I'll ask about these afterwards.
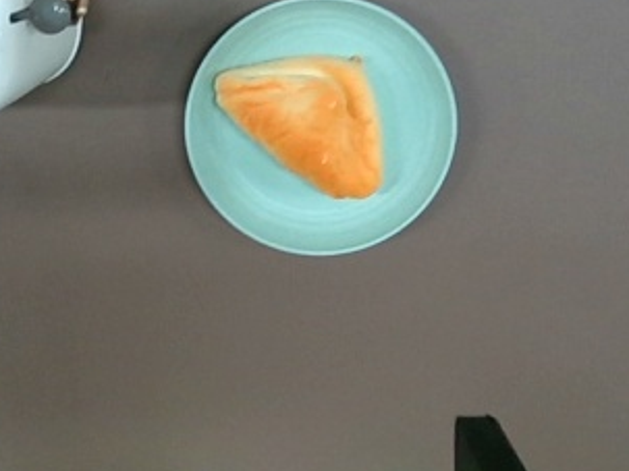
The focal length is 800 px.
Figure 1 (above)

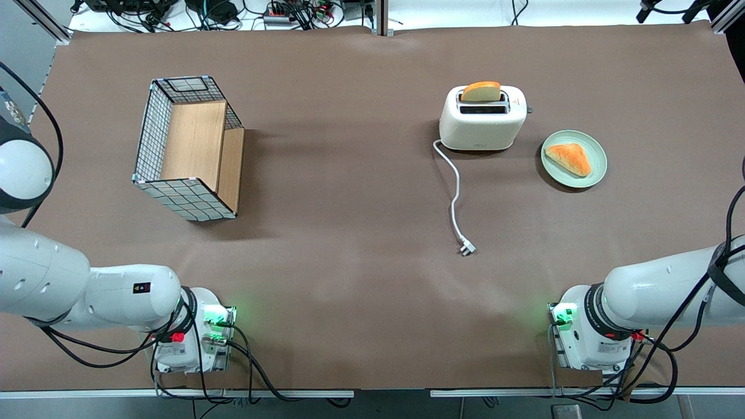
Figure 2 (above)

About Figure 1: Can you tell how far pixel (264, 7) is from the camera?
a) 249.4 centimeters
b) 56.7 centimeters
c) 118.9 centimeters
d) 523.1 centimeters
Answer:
b) 56.7 centimeters
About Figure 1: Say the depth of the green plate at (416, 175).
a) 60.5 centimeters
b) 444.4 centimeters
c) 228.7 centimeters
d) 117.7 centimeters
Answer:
a) 60.5 centimeters
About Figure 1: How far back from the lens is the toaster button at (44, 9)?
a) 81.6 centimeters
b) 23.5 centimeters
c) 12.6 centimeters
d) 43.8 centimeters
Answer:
d) 43.8 centimeters
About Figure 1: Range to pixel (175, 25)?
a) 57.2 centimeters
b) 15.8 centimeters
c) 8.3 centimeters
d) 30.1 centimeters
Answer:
a) 57.2 centimeters
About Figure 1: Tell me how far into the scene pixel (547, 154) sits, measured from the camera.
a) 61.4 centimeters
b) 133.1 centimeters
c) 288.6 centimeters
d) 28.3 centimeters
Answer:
a) 61.4 centimeters
